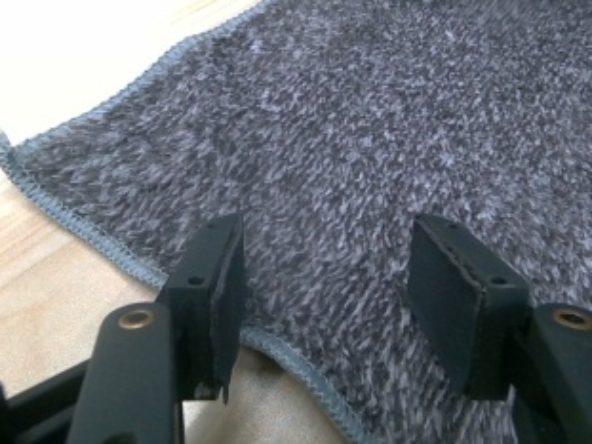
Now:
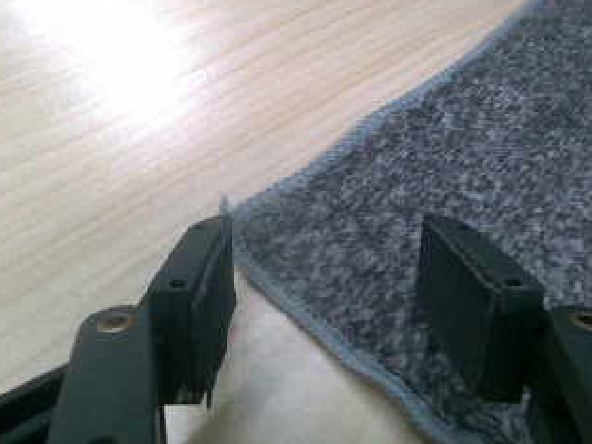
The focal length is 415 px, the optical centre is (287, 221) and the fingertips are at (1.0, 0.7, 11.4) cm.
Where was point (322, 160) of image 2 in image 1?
[123, 92]
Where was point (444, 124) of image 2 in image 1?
[253, 50]
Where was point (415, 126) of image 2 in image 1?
[221, 53]
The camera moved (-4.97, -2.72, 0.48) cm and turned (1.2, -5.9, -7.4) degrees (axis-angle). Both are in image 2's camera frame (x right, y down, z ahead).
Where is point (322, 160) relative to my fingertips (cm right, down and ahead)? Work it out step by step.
In image 1: (123, 92)
Lens distortion: small
Without the rotation = (123, 92) rotated by (-1.2, 5.9, 7.4) degrees = (188, 89)
Disparity in x = 188 - 322 = -134 px
Pixels from centre = 188 - 287 = -99 px
Depth = (focal length · move right - pixels from centre · move ahead) / disparity = (415 · (-4.97) - (-99) · 0.48) / (-134) = (-2062.55 - (-47.52)) / (-134) = -2015.03 / (-134) = 15.0 cm
Right of the camera = (x - centre x) · depth / focal length = (322 - 287) · 15.0 / 415 = 1.3 cm
Down from the camera = (y - centre y) · depth / focal length = (160 - 221) · 15.0 / 415 = -2.2 cm
From the fingertips = (right, down, depth) - fingertips = (1.3, -2.2, 15.0) - (1.0, 0.7, 11.4) = (0.3, -2.9, 3.6) cm
Between the fingers? no
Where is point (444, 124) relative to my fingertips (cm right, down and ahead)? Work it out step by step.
In image 1: (253, 50)
Lens distortion: small
Without the rotation = (253, 50) rotated by (-1.2, 5.9, 7.4) degrees = (317, 60)
Disparity in x = 317 - 444 = -127 px
Pixels from centre = 317 - 287 = 30 px
Depth = (focal length · move right - pixels from centre · move ahead) / disparity = (415 · (-4.97) - 30 · 0.48) / (-127) = (-2062.55 - 14.4) / (-127) = -2076.95 / (-127) = 16.4 cm
Right of the camera = (x - centre x) · depth / focal length = (444 - 287) · 16.4 / 415 = 6.2 cm
Down from the camera = (y - centre y) · depth / focal length = (124 - 221) · 16.4 / 415 = -3.8 cm
From the fingertips = (right, down, depth) - fingertips = (6.2, -3.8, 16.4) - (1.0, 0.7, 11.4) = (5.2, -4.5, 5.0) cm
Between the fingers? no
